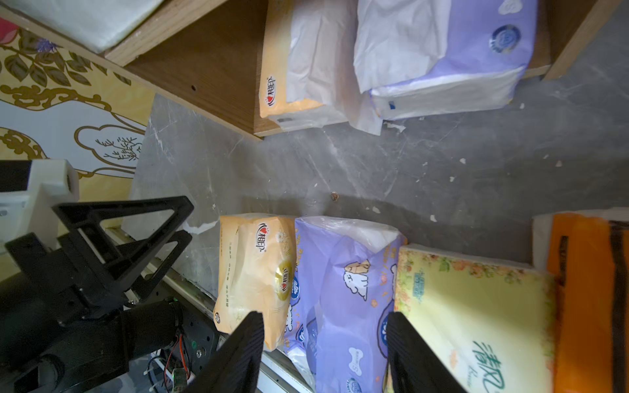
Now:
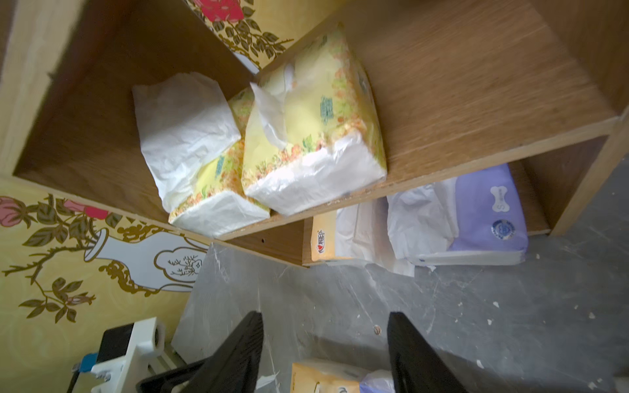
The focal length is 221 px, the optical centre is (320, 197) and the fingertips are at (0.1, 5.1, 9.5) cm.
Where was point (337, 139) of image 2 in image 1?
out of view
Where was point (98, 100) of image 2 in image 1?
out of view
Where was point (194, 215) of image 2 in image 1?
out of view
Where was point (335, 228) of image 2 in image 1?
[287, 66]
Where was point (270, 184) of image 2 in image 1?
out of view
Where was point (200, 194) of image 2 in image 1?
out of view
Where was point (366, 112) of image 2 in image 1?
out of view
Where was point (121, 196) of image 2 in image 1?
out of view
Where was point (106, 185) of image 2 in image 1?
out of view
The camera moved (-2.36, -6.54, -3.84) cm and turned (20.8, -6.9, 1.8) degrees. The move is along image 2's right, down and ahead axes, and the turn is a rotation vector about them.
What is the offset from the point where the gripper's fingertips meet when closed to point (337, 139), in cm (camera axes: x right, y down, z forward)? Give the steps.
Match in image 1: out of view, so can't triangulate
Depth by eye: about 12.4 cm
Right of the camera: about 0.9 cm
Down from the camera: about -3.1 cm
Offset = (right, down, depth) - fingertips = (0.9, -3.1, 12.4) - (0.1, 5.1, 9.5) = (0.8, -8.2, 2.9) cm
Between the fingers? no
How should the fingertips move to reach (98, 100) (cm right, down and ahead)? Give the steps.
Match in image 1: out of view, so can't triangulate
Depth by eye: about 18.5 cm
Right of the camera: about -18.7 cm
Down from the camera: about -7.6 cm
Offset = (right, down, depth) - fingertips = (-18.7, -7.6, 18.5) - (0.1, 5.1, 9.5) = (-18.8, -12.7, 9.0) cm
Between the fingers? no
